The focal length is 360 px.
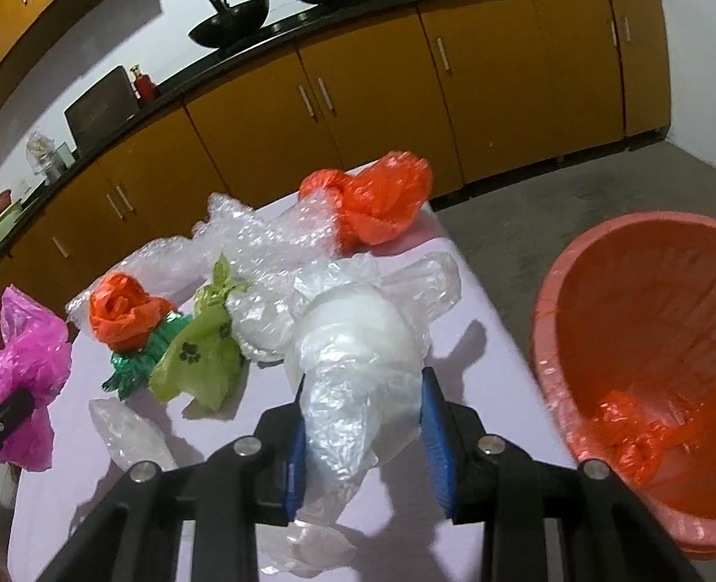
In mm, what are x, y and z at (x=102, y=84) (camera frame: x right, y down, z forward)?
(-1198, -958, 1116)

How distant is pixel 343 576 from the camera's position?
0.436ft

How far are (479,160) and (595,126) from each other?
1.766 feet

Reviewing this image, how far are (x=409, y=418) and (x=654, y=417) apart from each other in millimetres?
388

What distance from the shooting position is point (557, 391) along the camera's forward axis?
165 mm

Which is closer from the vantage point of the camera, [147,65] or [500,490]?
[500,490]

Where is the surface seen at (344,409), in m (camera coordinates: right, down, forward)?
(-0.004, 0.032, 0.094)

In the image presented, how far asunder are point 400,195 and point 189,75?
152.3cm

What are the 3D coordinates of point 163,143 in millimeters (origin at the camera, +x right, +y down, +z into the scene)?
(-618, -465, 935)

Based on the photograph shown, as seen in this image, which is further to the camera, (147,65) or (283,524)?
(147,65)

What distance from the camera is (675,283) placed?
240 millimetres

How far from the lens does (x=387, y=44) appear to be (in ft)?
2.795

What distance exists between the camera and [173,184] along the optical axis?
102.7 cm

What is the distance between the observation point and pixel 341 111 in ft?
3.198

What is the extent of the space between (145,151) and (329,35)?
0.676 meters

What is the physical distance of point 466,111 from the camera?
100.6cm

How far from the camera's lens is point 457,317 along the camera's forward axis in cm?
21.9

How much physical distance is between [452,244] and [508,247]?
817 mm

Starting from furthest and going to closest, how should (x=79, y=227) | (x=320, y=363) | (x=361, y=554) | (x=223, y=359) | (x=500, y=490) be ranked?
(x=79, y=227), (x=223, y=359), (x=361, y=554), (x=320, y=363), (x=500, y=490)

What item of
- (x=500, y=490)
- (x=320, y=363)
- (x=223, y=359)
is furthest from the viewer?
(x=223, y=359)

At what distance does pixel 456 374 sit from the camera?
0.627 ft

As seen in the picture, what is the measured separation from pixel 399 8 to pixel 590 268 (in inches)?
37.96

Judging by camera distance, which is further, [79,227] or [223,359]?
[79,227]
